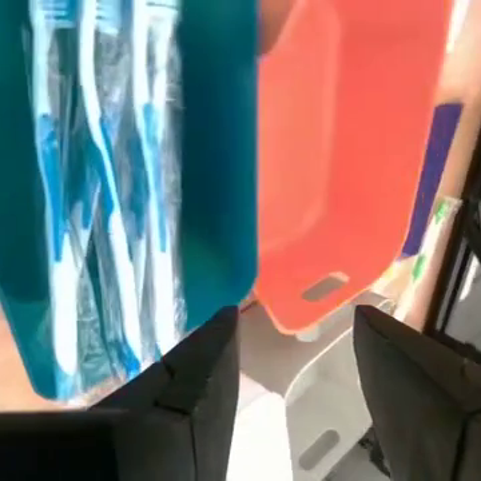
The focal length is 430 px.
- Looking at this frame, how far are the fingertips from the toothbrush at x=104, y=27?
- approx. 12.8 cm
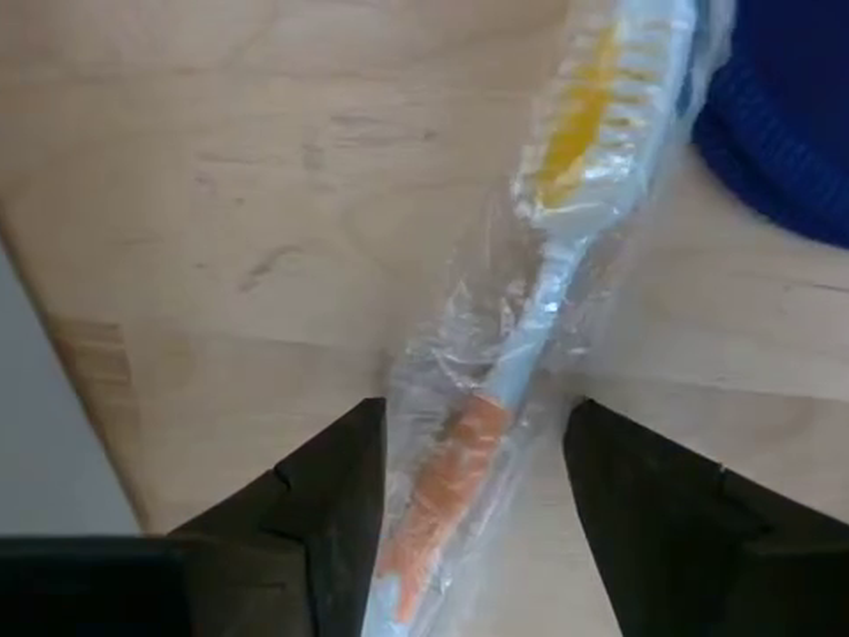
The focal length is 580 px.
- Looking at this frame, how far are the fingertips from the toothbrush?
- approx. 4.8 cm
